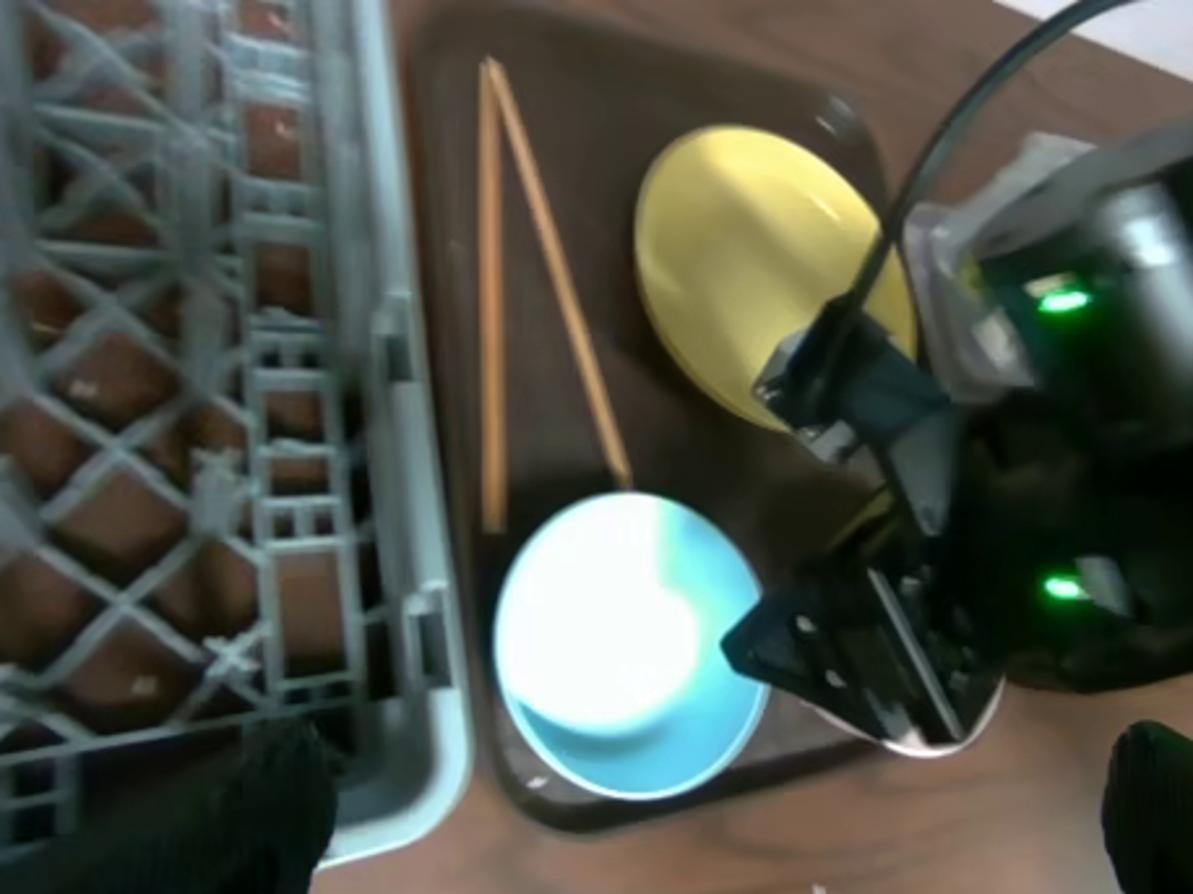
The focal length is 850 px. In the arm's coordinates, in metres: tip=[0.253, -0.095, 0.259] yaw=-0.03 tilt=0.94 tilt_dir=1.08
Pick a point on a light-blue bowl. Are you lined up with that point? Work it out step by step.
Light-blue bowl: pixel (629, 595)
Where the gripper would land if it went straight down: (328, 772)
Error right in the picture ≈ 0.114 m
Error up in the picture ≈ 0.076 m
Picture right, in the arm's axes = (cos(yaw), sin(yaw)) = (cos(-0.03), sin(-0.03)) = (1.000, -0.030)
Picture up, in the arm's axes = (-sin(yaw), cos(yaw)) = (0.030, 1.000)
Move = error right · picture right + error up · picture up = 0.114 · (1.000, -0.030) + 0.076 · (0.030, 1.000) = (0.116, 0.073) m
Target = tip + move = (0.253, -0.095) + (0.116, 0.073) = (0.369, -0.022) m
Distance to move = √(0.116² + 0.073²) = 0.137 m
Lined up (within 0.02 m)? 0.137 ≥ 0.02, so no
